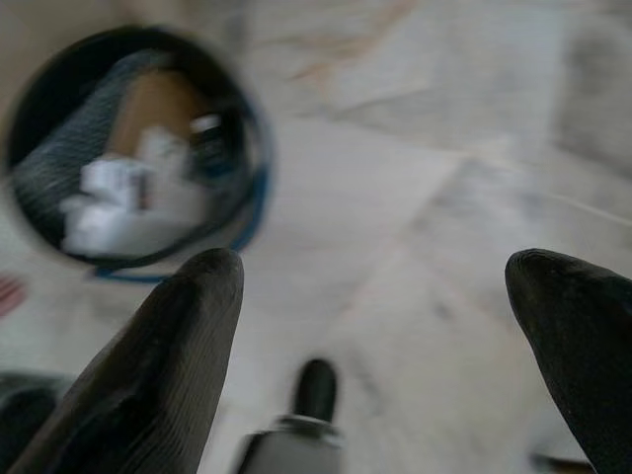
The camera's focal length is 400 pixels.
measured depth of the spot at x=572, y=43 (inches) = 33.8
camera-to-spot at x=392, y=287 distance (inches) = 26.0
the spot at x=141, y=28 observed depth (inches) = 19.1
farther item, the spot at x=205, y=326 vs the spot at x=516, y=271 = spot at x=516, y=271
camera range to the spot at x=603, y=407 (inches) = 2.7
distance from camera to the spot at x=584, y=340 (inches) = 2.8
